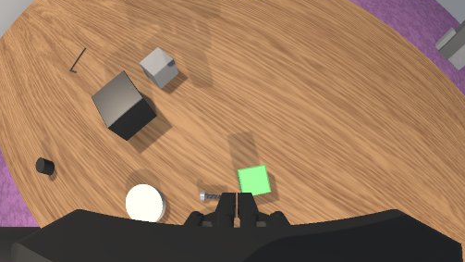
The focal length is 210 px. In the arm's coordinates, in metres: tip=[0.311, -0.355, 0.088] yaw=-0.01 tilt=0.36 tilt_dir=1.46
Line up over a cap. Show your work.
Cap: at (145, 203)
Spot straight below the gripper: (234, 199)
Gap right in the image ≈ -0.099 m
Gap up in the image ≈ -0.009 m
Image right, in the arm's axes = (cos(yaw), sin(yaw)) = (cos(-0.01), sin(-0.01)) = (1.000, -0.010)
Image up, in the arm's axes = (-sin(yaw), cos(yaw)) = (0.010, 1.000)
Move = gap right * image right + gap up * image up = -0.099 * (1.000, -0.010) + (-0.009) * (0.010, 1.000) = (-0.099, -0.008) m
Goal = tip + move = (0.311, -0.355) + (-0.099, -0.008) = (0.212, -0.363) m
Length of the move = sqrt((-0.099)^2 + (-0.008)^2) = 0.099 m
Already lined up (within 0.02 m)? 0.099 >= 0.02, so no
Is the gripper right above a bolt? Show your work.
Bolt: at (208, 196)
Spot straight below the gripper: (234, 199)
Gap right in the image ≈ -0.028 m
Gap up in the image ≈ 0.003 m
Image right, in the arm's axes = (cos(yaw), sin(yaw)) = (cos(-0.01), sin(-0.01)) = (1.000, -0.010)
Image up, in the arm's axes = (-sin(yaw), cos(yaw)) = (0.010, 1.000)
Move = gap right * image right + gap up * image up = -0.028 * (1.000, -0.010) + 0.003 * (0.010, 1.000) = (-0.028, 0.003) m
Goal = tip + move = (0.311, -0.355) + (-0.028, 0.003) = (0.283, -0.352) m
Length of the move = sqrt((-0.028)^2 + 0.003^2) = 0.028 m
Lined up (within 0.02 m)? 0.028 >= 0.02, so no
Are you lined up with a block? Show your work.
Block: at (253, 180)
Spot straight below the gripper: (234, 199)
Gap right in the image ≈ 0.020 m
Gap up in the image ≈ 0.019 m
Image right, in the arm's axes = (cos(yaw), sin(yaw)) = (cos(-0.01), sin(-0.01)) = (1.000, -0.010)
Image up, in the arm's axes = (-sin(yaw), cos(yaw)) = (0.010, 1.000)
Move = gap right * image right + gap up * image up = 0.020 * (1.000, -0.010) + 0.019 * (0.010, 1.000) = (0.020, 0.019) m
Goal = tip + move = (0.311, -0.355) + (0.020, 0.019) = (0.331, -0.336) m
Length of the move = sqrt(0.020^2 + 0.019^2) = 0.028 m
Lined up (within 0.02 m)? 0.028 >= 0.02, so no
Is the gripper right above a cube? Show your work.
Cube: at (123, 106)
Spot straight below the gripper: (234, 199)
Gap right in the image ≈ -0.121 m
Gap up in the image ≈ 0.090 m
Image right, in the arm's axes = (cos(yaw), sin(yaw)) = (cos(-0.01), sin(-0.01)) = (1.000, -0.010)
Image up, in the arm's axes = (-sin(yaw), cos(yaw)) = (0.010, 1.000)
Move = gap right * image right + gap up * image up = -0.121 * (1.000, -0.010) + 0.090 * (0.010, 1.000) = (-0.120, 0.091) m
Goal = tip + move = (0.311, -0.355) + (-0.120, 0.091) = (0.191, -0.264) m
Length of the move = sqrt((-0.120)^2 + 0.091^2) = 0.151 m
Lined up (within 0.02 m)? 0.151 >= 0.02, so no
